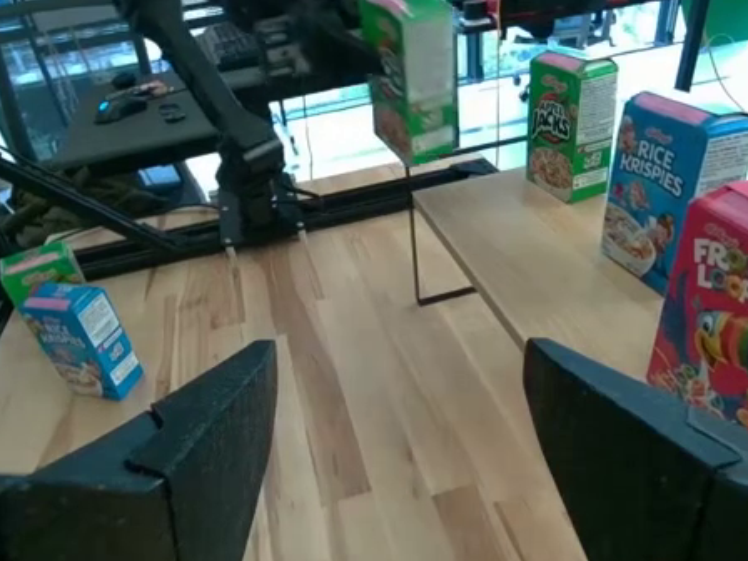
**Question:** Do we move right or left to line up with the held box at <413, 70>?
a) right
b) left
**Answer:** a

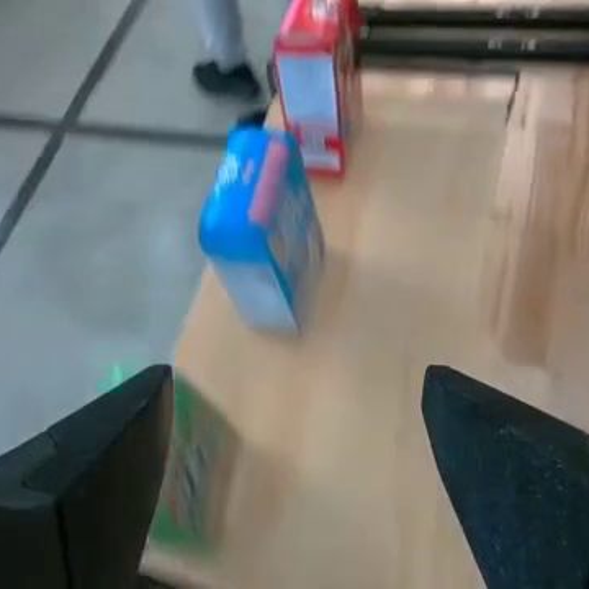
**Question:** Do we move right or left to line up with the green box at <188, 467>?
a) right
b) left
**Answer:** b

